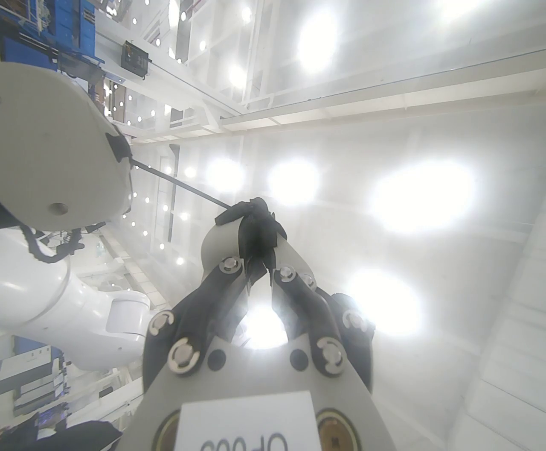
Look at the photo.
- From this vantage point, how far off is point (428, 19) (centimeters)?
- 297.6 centimeters.
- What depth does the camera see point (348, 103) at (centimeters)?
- 370.6 centimeters.
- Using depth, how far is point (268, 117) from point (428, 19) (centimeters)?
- 307.5 centimeters.
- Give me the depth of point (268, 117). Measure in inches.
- 186.5 inches.
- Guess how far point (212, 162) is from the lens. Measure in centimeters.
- 613.4 centimeters.
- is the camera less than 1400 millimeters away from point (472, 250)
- No.
